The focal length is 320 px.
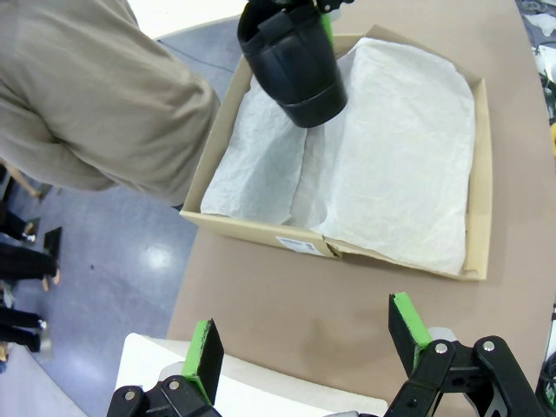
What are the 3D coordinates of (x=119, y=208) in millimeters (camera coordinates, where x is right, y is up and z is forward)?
(-1153, 32, 2096)

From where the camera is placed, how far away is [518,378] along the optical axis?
66mm

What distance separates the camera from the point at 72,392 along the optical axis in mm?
1779

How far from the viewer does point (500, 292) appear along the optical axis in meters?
0.355

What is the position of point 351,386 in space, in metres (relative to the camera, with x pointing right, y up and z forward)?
(0.102, -0.242, 0.389)

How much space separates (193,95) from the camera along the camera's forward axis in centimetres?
68.0

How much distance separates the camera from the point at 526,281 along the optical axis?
0.343m

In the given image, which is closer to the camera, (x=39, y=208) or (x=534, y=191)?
(x=534, y=191)

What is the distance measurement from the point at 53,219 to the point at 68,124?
263.5cm

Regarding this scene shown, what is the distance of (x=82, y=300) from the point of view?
1.982 meters

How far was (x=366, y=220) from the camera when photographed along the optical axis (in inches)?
14.23

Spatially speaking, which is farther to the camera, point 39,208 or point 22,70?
point 39,208

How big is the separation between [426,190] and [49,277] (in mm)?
2957

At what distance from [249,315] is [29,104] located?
533 mm

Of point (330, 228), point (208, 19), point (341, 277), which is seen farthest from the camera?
point (208, 19)

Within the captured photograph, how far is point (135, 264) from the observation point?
6.125ft

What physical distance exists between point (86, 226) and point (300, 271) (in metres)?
2.328

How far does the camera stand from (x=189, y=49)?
2.263 meters

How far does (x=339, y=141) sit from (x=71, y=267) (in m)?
2.517

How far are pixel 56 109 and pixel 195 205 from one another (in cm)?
32.8

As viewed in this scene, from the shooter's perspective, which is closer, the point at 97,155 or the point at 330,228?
the point at 330,228

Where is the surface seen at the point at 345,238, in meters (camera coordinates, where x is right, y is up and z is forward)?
(0.075, -0.028, 0.349)

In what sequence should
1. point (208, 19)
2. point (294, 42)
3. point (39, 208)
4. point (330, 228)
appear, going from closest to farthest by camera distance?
point (294, 42)
point (330, 228)
point (208, 19)
point (39, 208)
